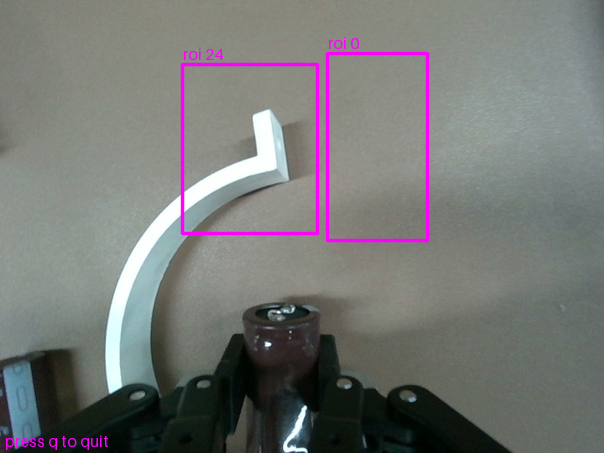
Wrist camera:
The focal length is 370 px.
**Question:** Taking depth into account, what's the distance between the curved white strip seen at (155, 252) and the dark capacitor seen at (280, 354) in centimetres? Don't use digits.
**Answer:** seven centimetres

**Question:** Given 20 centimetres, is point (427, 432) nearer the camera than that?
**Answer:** yes

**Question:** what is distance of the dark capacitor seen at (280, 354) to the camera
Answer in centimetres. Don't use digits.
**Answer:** thirteen centimetres

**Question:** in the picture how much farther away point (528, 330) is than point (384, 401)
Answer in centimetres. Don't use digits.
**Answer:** four centimetres

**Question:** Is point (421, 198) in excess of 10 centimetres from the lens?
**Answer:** yes

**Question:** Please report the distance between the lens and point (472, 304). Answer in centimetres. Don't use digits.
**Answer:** sixteen centimetres

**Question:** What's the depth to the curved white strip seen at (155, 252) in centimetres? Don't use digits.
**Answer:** fifteen centimetres

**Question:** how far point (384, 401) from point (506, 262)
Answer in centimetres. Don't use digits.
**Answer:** nine centimetres

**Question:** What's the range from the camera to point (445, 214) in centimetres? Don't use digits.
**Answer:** sixteen centimetres

